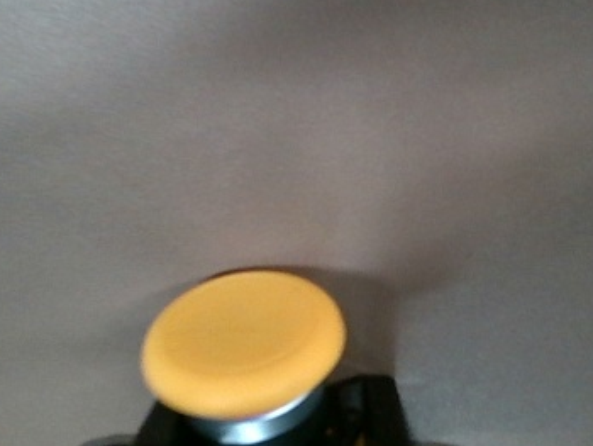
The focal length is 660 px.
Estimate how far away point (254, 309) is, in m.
0.129
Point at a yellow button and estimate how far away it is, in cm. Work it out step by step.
Pixel: (246, 340)
Edges: (144, 377), (340, 312)
Apparent size = sqrt((340 - 144)^2 + (377 - 312)^2) = 206 px
Physical size ≈ 3.9 cm
Depth = focal length * physical size / apparent size = 660 * 3.9 / 206 = 12.5 cm
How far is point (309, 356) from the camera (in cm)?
12.1
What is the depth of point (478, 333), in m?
0.142
